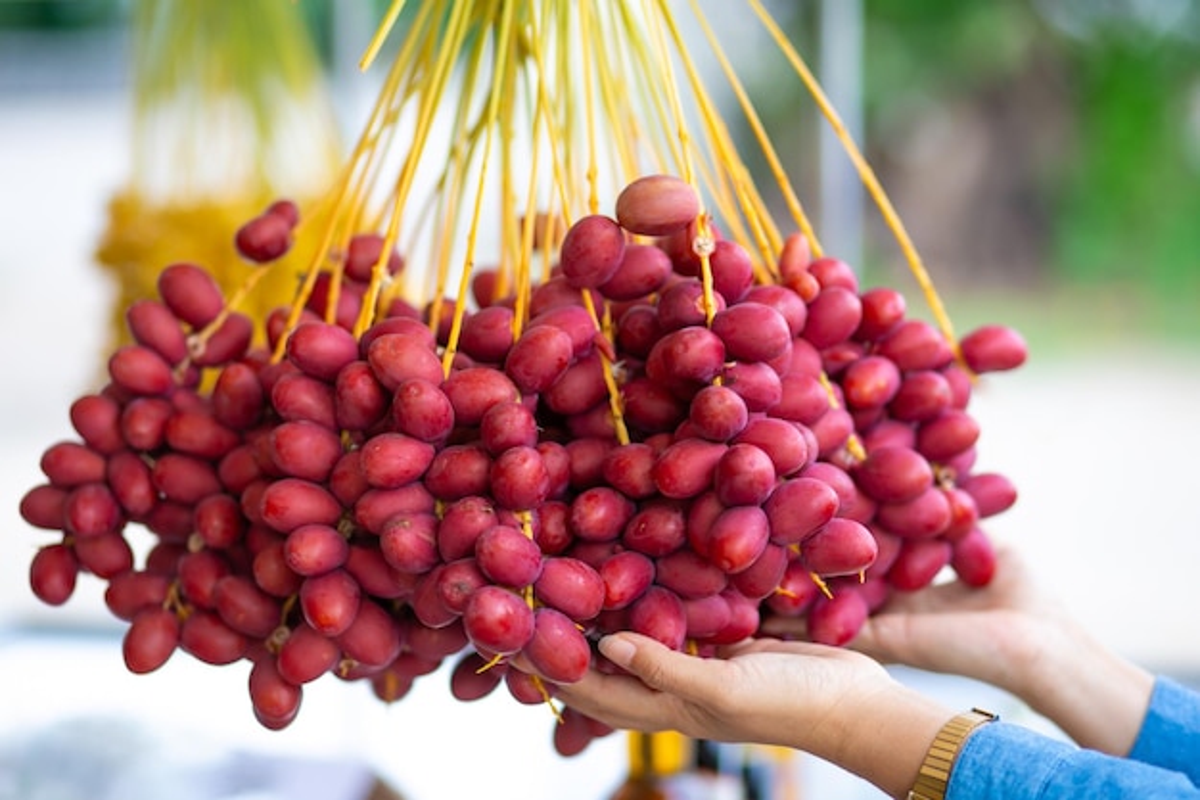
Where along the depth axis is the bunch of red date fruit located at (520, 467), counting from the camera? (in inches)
Roughly 34.5 inches from the viewpoint.
